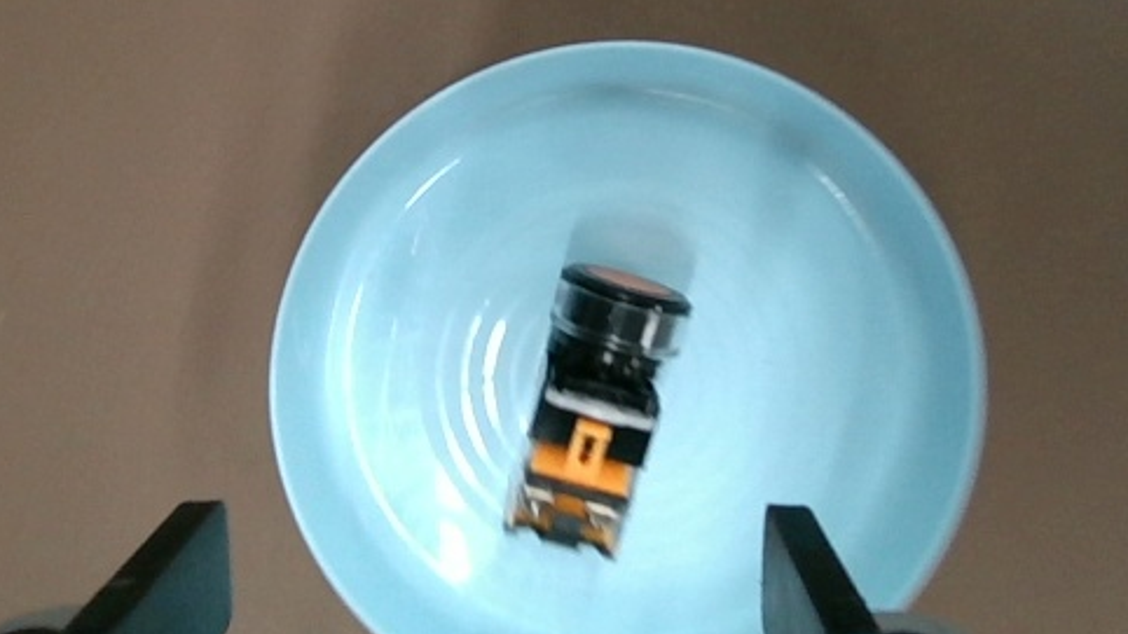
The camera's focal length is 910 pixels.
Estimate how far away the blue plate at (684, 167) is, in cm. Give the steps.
Real size ≈ 18.5 cm
Edges: (347, 601), (900, 168)
Apparent size = √((900 − 347)² + (601 − 168)²) = 702 px
Distance = focal length × real size ÷ apparent size = 910 × 18.5 ÷ 702 = 24.0 cm
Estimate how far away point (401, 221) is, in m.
0.24
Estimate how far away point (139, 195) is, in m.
0.25
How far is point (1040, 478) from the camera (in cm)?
25.4
